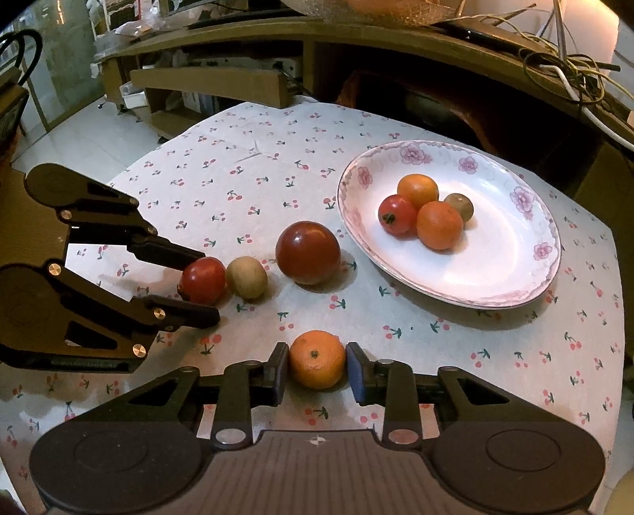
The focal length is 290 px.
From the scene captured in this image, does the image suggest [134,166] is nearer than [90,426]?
No

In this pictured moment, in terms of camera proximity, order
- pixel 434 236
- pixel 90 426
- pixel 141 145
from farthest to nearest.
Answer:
pixel 141 145 > pixel 434 236 > pixel 90 426

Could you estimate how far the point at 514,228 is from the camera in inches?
8.19

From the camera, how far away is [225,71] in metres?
0.391

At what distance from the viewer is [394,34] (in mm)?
240

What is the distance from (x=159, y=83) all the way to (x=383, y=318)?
774 mm

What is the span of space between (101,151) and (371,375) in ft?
4.579

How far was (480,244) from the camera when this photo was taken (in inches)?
8.06

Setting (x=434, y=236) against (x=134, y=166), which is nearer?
(x=434, y=236)

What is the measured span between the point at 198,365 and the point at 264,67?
1.498ft

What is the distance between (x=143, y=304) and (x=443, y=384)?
0.141m

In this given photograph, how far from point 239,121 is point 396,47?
9.08 inches

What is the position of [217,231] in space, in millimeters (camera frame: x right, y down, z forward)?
(-84, -39, 233)

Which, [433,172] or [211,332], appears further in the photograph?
[433,172]

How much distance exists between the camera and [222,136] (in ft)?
1.091

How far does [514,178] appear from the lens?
0.216 meters

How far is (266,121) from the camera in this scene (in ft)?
1.170

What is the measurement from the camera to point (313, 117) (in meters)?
0.350

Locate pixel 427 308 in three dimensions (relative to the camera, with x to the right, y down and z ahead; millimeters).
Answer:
(71, 20, 182)

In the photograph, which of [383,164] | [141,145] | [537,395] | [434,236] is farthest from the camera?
[141,145]

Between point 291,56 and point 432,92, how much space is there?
227 millimetres

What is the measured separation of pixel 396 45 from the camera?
9.98 inches

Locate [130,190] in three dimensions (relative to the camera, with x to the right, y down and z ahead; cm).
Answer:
(-21.6, -10.2, 27.7)
